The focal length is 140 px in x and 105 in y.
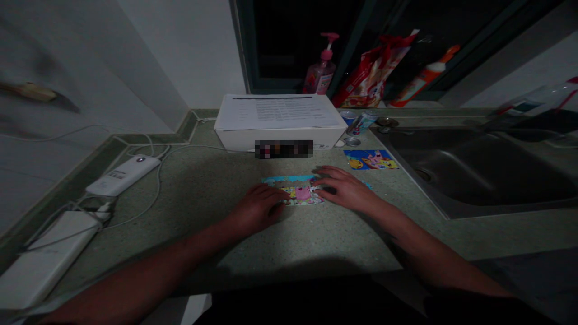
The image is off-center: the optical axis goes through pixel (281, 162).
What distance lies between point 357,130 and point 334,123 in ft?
0.59

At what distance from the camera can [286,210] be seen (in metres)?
0.33

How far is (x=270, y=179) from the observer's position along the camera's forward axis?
38.9 cm

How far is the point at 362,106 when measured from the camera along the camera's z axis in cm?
54.4

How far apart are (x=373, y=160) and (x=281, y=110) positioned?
35.7 cm

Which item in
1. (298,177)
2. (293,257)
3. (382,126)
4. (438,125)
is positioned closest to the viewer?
(293,257)

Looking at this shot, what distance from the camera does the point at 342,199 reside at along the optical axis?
298 mm

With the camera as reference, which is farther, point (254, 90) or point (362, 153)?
point (254, 90)

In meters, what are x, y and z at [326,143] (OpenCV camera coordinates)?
(0.144, -0.079, 0.446)

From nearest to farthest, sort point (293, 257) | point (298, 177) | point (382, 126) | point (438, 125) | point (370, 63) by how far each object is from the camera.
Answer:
1. point (293, 257)
2. point (298, 177)
3. point (370, 63)
4. point (382, 126)
5. point (438, 125)

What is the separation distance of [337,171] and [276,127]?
8.24 inches

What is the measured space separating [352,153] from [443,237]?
1.090ft

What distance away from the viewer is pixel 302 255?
277 mm

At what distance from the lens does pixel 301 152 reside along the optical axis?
41.8cm

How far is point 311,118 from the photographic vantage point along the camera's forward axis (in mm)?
384

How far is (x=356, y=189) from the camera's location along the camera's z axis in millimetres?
293

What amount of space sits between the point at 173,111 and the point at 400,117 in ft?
2.84

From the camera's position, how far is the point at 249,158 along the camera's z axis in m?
0.44

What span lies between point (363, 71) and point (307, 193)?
0.55 metres

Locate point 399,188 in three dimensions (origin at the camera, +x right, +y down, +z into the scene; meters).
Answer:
(0.331, 0.099, 0.393)

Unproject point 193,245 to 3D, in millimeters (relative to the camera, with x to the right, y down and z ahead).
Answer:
(-146, 184, 233)

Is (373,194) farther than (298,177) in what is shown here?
No

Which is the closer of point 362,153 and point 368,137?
point 362,153
